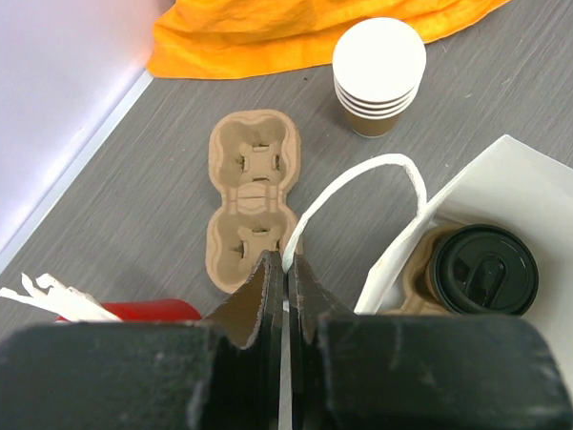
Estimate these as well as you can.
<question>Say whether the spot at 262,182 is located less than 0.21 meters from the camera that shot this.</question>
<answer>no</answer>
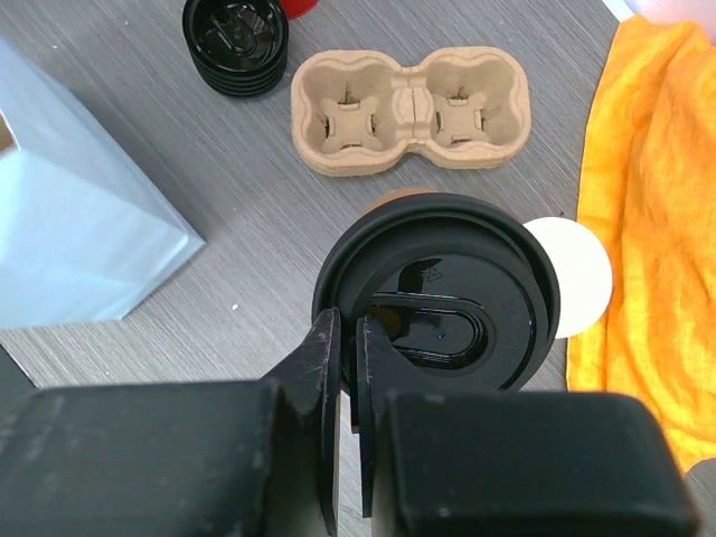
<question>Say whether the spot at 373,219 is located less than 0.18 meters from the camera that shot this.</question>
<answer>yes</answer>
